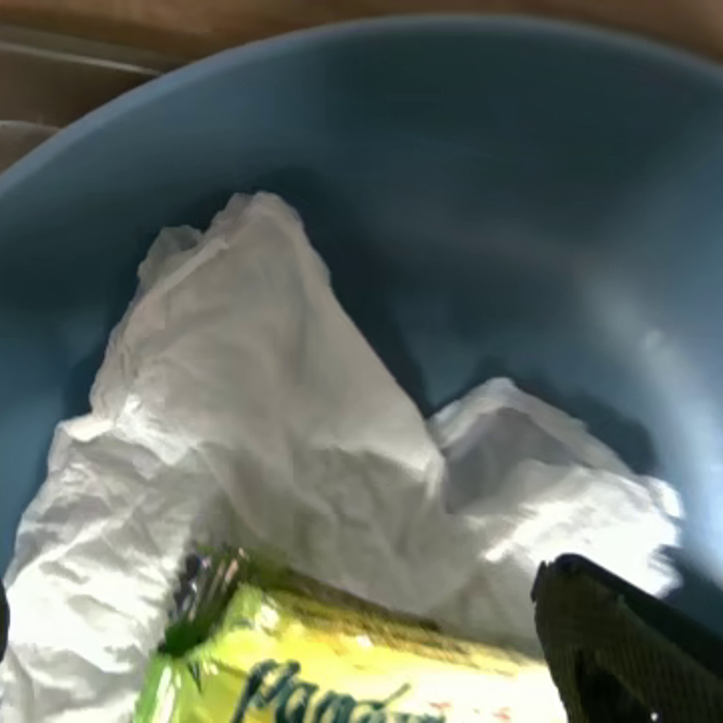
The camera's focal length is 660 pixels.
From fingertips to the yellow-green snack wrapper at (298,661), what's the distance in centimetres? A rough figure will do.
Around 2 centimeters.
